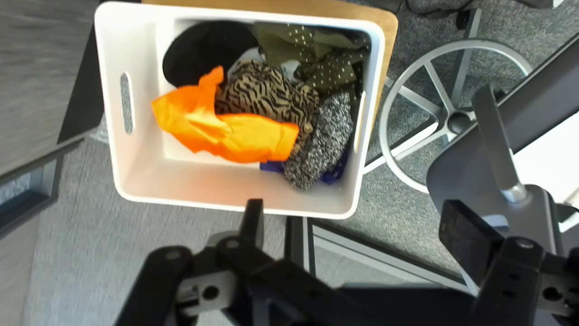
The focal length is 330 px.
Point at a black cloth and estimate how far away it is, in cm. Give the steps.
Location: (211, 43)
Edges: (163, 69), (249, 30)
Size in the image = √((249 - 163)² + (69 - 30)²) = 94 px
Real size ≈ 16.1 cm
Depth = focal length × real size / size in the image = 330 × 16.1 / 94 = 56.5 cm
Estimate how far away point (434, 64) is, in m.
1.241
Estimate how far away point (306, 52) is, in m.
0.544
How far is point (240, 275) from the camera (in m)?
0.101
